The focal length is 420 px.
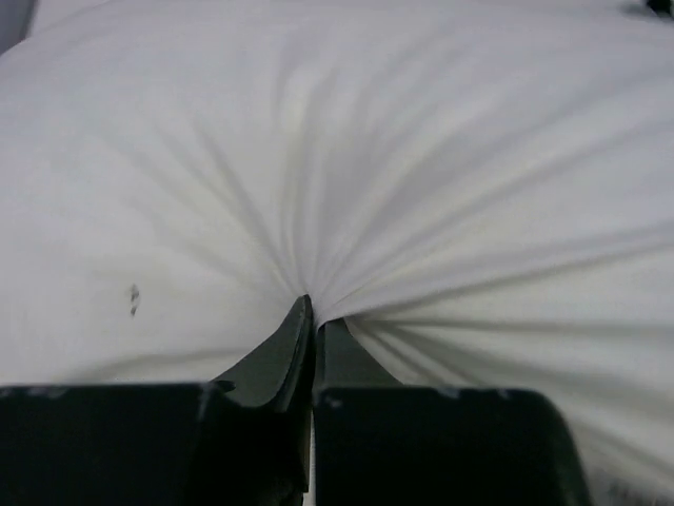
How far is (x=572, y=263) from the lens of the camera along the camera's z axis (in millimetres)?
191

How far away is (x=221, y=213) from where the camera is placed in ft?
0.865

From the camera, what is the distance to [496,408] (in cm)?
3.5

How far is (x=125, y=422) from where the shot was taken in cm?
3.4

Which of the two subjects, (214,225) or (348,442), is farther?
(214,225)

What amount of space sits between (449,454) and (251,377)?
5.6 cm

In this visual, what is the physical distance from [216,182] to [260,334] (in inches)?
4.08

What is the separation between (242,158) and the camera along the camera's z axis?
0.885 feet

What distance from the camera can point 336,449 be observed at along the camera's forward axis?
3.3cm

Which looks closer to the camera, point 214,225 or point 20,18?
point 214,225

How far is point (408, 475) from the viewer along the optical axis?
1.24 inches

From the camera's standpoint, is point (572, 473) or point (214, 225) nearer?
point (572, 473)

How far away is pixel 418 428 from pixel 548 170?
217 mm

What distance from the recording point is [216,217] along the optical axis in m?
0.263

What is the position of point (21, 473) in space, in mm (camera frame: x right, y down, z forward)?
(-23, 17, 32)

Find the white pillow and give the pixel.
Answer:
[348,179]

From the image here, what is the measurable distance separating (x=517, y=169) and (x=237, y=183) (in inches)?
6.43

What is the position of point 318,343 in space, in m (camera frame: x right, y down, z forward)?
(-0.003, 0.021, 0.105)
